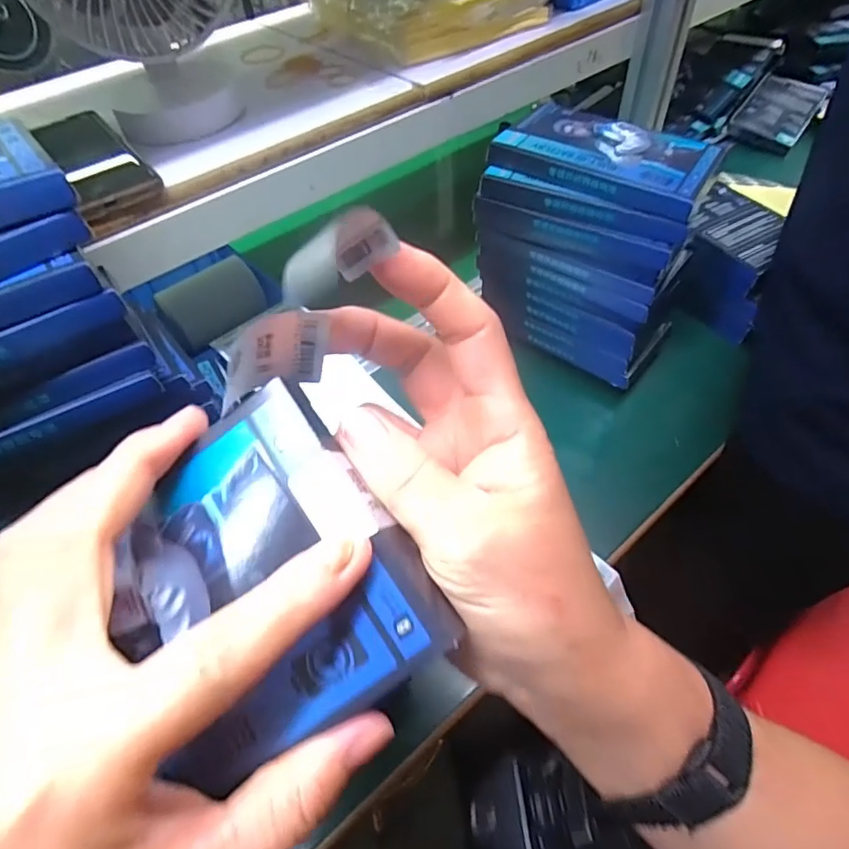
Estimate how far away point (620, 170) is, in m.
0.427
